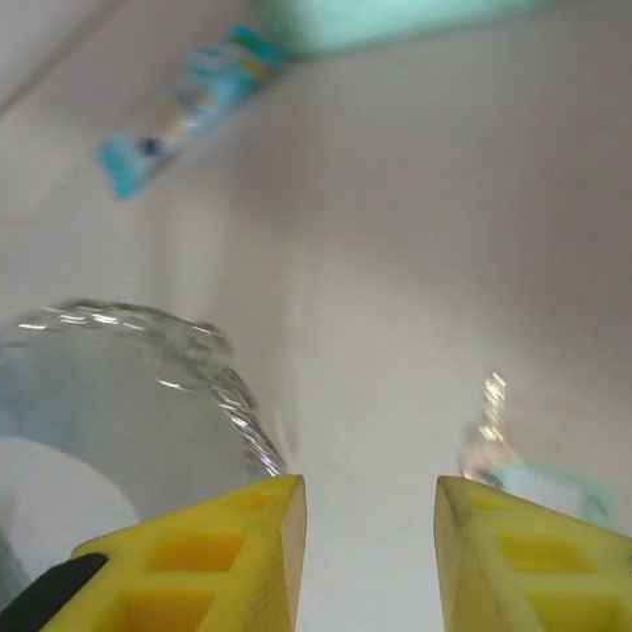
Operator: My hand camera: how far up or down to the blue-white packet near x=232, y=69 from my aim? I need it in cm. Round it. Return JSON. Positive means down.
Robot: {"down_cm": -6}
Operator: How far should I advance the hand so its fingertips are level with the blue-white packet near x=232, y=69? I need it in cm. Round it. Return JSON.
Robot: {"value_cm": 40}
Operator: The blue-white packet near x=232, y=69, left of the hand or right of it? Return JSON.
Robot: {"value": "left"}
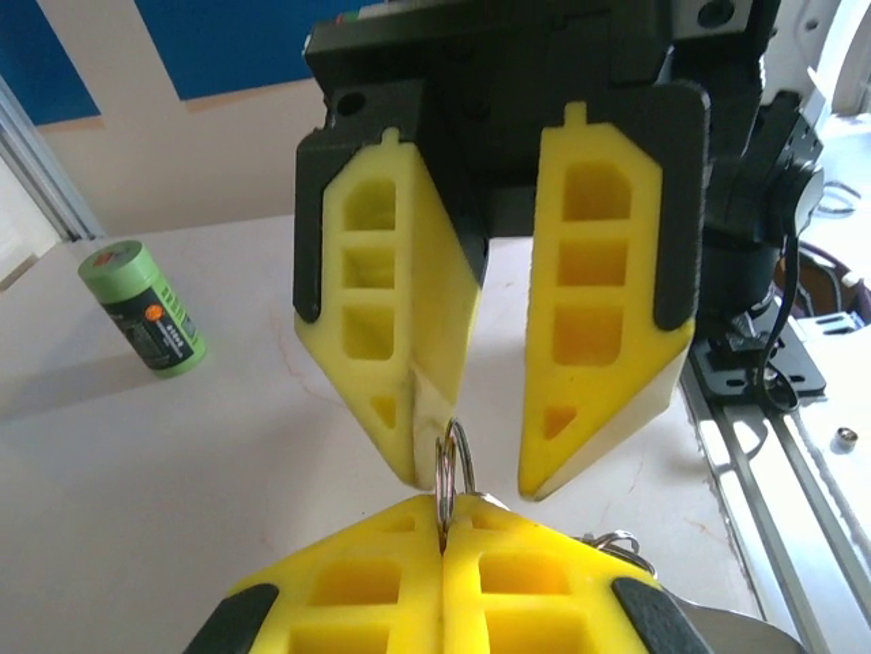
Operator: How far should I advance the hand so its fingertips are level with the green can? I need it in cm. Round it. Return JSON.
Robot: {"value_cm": 29}
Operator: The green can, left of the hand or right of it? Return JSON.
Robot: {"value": "left"}
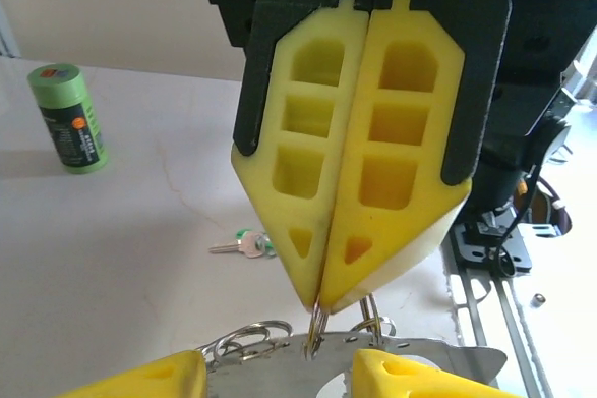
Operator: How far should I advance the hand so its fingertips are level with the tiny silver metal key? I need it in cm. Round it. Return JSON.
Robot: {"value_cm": 26}
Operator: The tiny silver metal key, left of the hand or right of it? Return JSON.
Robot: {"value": "left"}
